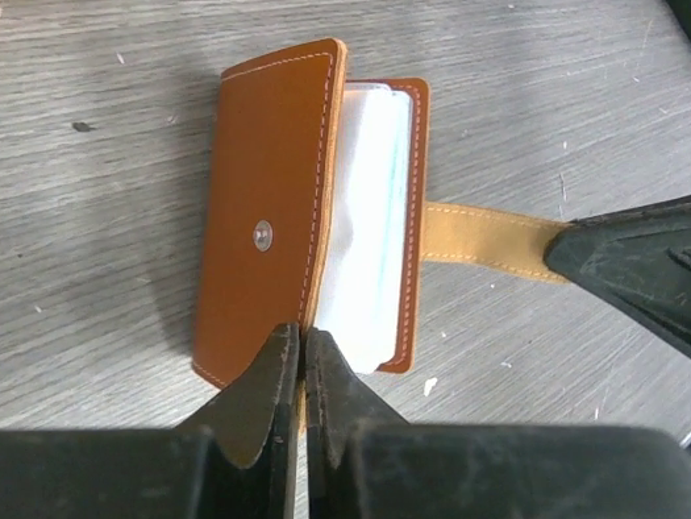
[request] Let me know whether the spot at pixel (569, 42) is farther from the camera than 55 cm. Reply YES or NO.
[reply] NO
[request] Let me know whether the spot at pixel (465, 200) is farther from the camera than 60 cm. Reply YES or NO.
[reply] NO
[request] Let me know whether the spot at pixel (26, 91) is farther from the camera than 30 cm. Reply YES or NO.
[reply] NO
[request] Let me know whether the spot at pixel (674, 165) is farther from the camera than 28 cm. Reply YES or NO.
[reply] YES
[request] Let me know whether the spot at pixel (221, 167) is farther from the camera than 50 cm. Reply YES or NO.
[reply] NO
